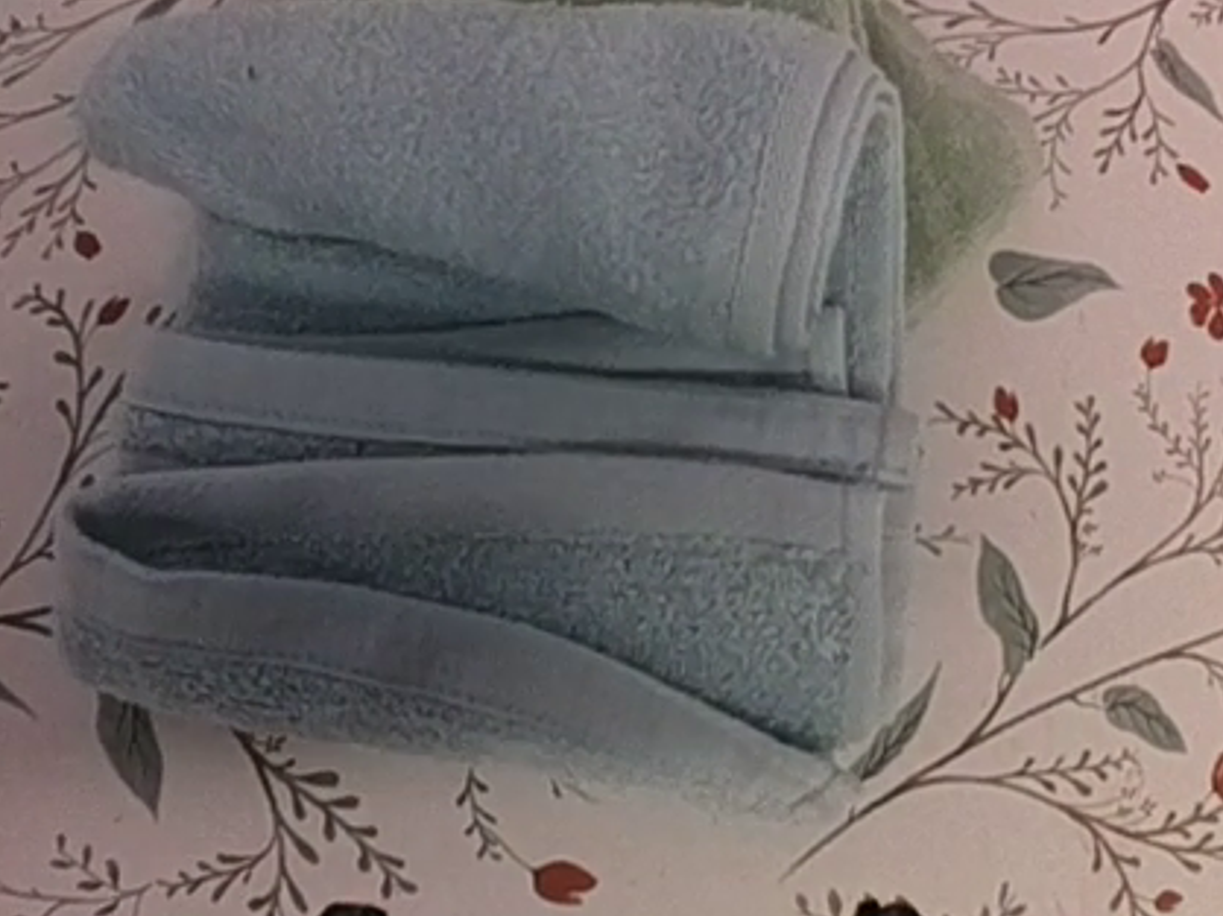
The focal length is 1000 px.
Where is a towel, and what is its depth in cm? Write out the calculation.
Position in the image: (519, 440)
Edges: (475, 757), (510, 3)
Size in the image = sqrt((510 - 475)^2 + (757 - 3)^2) = 755 px
Actual size: about 13.6 cm
Distance from the camera = focal length * actual size / size in the image = 1000 * 13.6 / 755 = 18.0 cm
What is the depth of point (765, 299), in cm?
15.6
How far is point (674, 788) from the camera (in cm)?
18.6
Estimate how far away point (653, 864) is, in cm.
18.2
